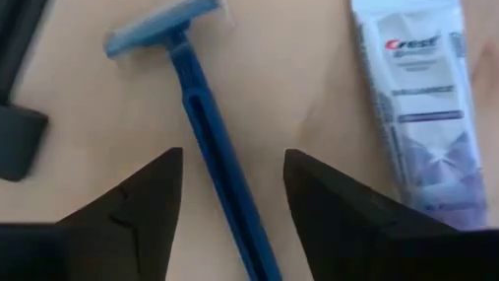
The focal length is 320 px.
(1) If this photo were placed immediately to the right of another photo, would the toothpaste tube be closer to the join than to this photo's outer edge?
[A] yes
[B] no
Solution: B
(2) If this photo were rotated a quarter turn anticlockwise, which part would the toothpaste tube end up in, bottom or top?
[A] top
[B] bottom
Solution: A
